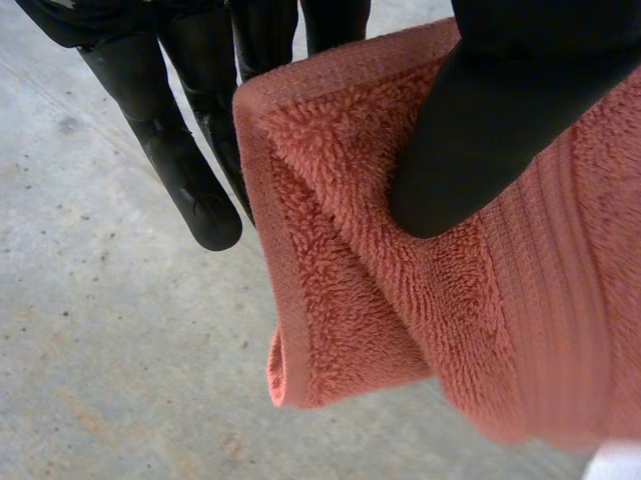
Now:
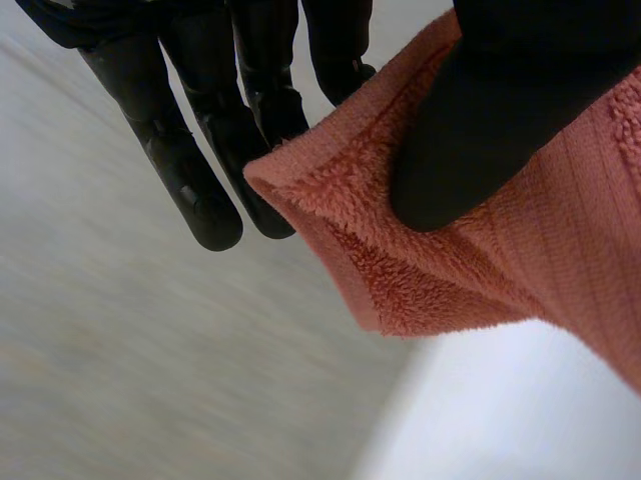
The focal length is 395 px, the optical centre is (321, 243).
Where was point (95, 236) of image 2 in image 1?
[257, 362]
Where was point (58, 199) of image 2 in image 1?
[230, 329]
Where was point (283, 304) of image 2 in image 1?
[428, 433]
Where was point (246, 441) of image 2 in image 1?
out of view
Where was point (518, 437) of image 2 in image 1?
out of view
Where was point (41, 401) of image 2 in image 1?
out of view
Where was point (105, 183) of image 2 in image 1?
[265, 313]
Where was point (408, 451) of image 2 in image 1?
out of view
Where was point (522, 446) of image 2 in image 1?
out of view
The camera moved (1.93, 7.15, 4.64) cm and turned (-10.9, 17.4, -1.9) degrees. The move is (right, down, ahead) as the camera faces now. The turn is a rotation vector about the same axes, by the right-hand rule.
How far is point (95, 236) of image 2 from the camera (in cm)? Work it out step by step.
Match in image 1: (257, 362)
Lens distortion: small
Corrected for the turn = (257, 362) rotated by (10.9, -17.4, 1.9) degrees = (125, 287)
Disparity in y = 287 - 236 = 51 px
Pixels from centre = 287 - 243 = 44 px
Depth = (focal length · move down - pixels from centre · move ahead) / disparity = (395 · 7.15 - 44 · 4.64) / 51 = (2824.25 - 204.16) / 51 = 2620.09 / 51 = 51.4 cm
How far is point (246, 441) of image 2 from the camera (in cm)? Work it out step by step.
Match in image 1: out of view, so can't triangulate
Depth ≈ 51.3 cm
